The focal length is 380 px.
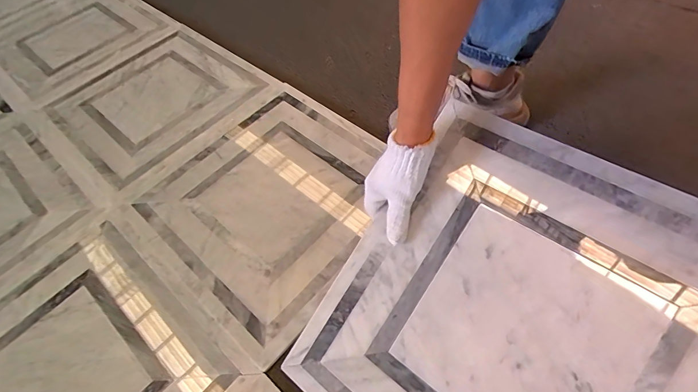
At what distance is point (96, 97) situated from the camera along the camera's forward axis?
2.729ft

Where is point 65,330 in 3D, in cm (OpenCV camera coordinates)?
(-40.3, 19.3, 55.2)

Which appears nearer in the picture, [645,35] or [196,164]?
[196,164]

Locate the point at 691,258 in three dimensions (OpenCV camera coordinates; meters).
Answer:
(0.316, 0.058, 0.346)

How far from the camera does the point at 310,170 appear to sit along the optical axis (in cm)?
66.4

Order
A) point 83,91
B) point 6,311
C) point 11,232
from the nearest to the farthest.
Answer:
point 6,311 → point 11,232 → point 83,91

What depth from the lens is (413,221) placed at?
1.504ft

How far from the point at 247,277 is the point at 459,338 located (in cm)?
31.9

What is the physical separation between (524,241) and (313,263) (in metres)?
0.299

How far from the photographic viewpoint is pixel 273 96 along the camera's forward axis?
778 mm

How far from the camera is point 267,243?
60.2cm

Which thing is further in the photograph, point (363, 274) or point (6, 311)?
point (6, 311)

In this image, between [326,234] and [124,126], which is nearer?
[326,234]

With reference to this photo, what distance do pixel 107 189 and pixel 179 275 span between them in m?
0.236

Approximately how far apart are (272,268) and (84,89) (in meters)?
0.648

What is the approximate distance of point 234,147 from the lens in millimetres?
711

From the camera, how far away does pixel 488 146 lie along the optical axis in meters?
0.445

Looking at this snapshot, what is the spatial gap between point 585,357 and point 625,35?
31.41 inches

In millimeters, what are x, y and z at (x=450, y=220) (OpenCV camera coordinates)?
(118, 28, 442)

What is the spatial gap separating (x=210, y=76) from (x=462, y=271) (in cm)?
67.8

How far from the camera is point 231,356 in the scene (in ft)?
1.673

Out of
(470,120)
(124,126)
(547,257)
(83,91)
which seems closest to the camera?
(547,257)

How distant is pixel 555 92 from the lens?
0.753 metres
